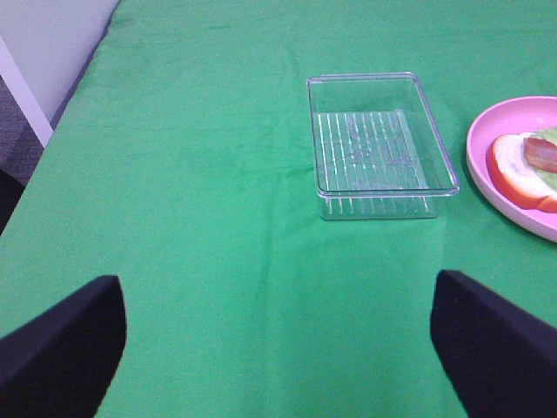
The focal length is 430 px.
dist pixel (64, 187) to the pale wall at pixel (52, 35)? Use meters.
about 0.236 m
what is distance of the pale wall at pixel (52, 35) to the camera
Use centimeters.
about 57.9 cm
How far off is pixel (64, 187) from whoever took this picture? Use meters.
about 0.479 m
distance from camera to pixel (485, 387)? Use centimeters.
about 9.6 cm
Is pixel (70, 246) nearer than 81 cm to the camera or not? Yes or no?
yes
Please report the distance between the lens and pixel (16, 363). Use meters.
about 0.075 m
